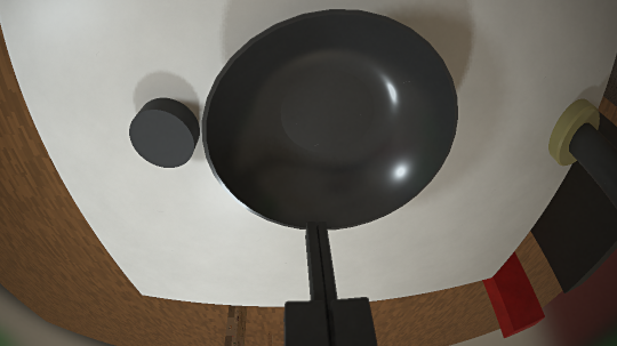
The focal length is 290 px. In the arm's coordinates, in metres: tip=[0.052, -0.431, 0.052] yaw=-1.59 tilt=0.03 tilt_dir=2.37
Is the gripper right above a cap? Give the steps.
Cap: pixel (165, 133)
Going straight down, the gripper lands at: (302, 108)
Error right in the image ≈ -0.110 m
Error up in the image ≈ -0.014 m
Image right, in the arm's axes = (cos(yaw), sin(yaw)) = (cos(-1.59), sin(-1.59)) = (-0.019, -1.000)
Image up, in the arm's axes = (-sin(yaw), cos(yaw)) = (1.000, -0.019)
Move = error right × image right + error up × image up = -0.110 × (-0.019, -1.000) + (-0.014) × (1.000, -0.019) = (-0.012, 0.110) m
New position = tip + move = (0.052, -0.431) + (-0.012, 0.110) = (0.040, -0.321) m
Distance to move = √((-0.012)² + 0.110²) = 0.111 m
Lined up (within 0.02 m)? 0.111 ≥ 0.02, so no
